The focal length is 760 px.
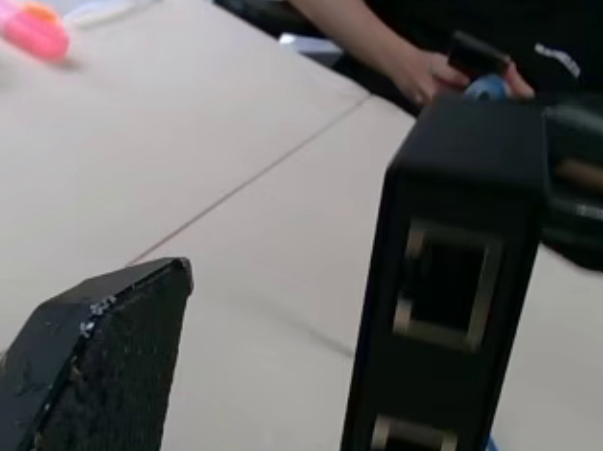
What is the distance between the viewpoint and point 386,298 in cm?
9.5

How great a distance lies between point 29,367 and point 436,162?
0.163 feet

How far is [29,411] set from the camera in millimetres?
65

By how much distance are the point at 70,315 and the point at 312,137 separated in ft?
1.616

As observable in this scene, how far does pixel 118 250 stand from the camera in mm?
352

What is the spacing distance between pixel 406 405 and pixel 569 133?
0.063 meters

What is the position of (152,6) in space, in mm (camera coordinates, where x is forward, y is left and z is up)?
(651, 124, 184)

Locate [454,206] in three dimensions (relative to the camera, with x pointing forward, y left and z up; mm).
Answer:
(90, -18, 2)

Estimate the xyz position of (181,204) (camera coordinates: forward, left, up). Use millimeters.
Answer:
(408, 62, 11)

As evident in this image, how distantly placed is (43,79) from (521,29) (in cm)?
74.8

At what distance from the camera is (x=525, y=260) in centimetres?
9.1

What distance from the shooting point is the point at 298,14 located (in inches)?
40.60

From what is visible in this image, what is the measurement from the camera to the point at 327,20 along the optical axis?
103.7 centimetres

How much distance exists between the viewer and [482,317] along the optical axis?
0.093m

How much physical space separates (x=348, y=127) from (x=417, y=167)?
528mm

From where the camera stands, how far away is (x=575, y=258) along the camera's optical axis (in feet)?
0.480

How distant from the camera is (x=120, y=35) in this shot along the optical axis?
57.6 cm
